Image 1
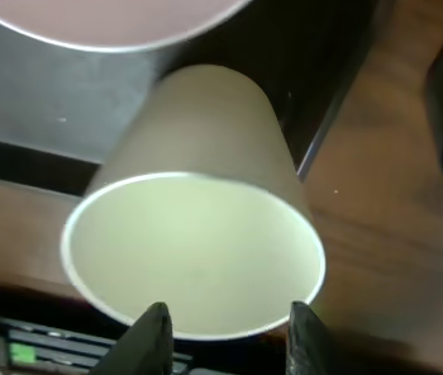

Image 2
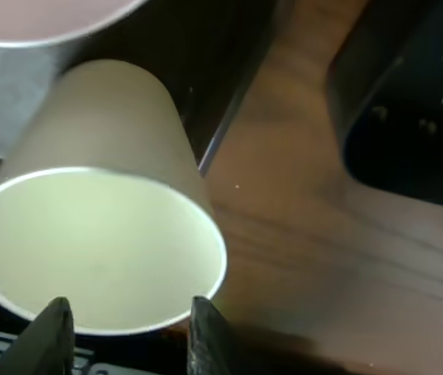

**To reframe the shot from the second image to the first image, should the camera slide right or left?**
Left

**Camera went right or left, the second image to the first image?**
Left

